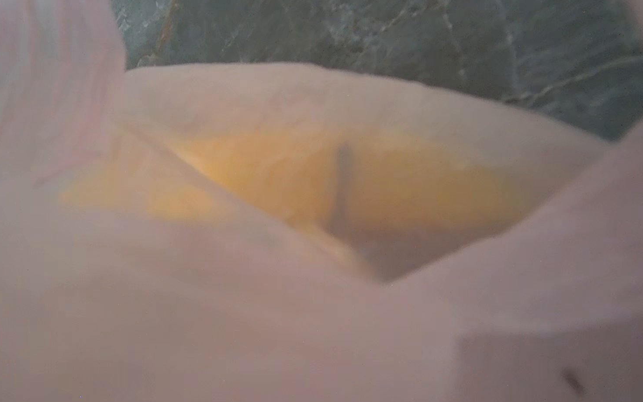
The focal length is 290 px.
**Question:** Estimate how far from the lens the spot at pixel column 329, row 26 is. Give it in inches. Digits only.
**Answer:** 4.1

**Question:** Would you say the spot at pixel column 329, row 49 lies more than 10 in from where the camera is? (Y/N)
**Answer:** N

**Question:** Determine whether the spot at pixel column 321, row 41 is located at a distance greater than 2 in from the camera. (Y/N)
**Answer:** Y

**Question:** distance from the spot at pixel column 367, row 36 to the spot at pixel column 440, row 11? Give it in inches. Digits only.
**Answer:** 0.9

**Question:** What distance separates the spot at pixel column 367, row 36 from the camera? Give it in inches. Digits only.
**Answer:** 3.9

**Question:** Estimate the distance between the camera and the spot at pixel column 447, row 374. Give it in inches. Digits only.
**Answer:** 3.1

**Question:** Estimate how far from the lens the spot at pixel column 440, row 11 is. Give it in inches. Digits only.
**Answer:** 3.5

